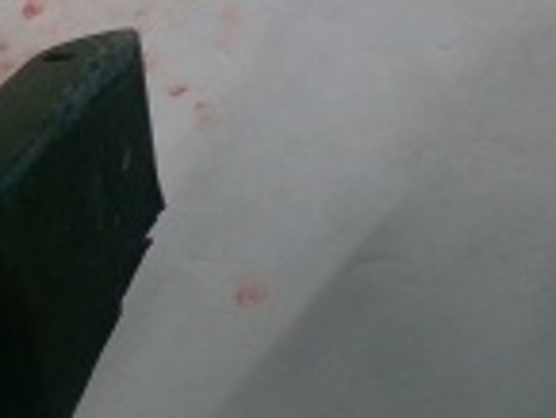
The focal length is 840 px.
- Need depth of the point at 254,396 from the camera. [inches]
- 4.8 inches, roughly.
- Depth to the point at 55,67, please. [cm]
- Its depth is about 9.8 centimetres.
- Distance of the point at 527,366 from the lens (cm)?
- About 11.1 centimetres.
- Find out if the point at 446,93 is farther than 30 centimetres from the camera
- no
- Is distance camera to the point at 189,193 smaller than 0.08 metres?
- no
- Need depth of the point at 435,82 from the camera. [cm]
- Looks like 12.8 centimetres.
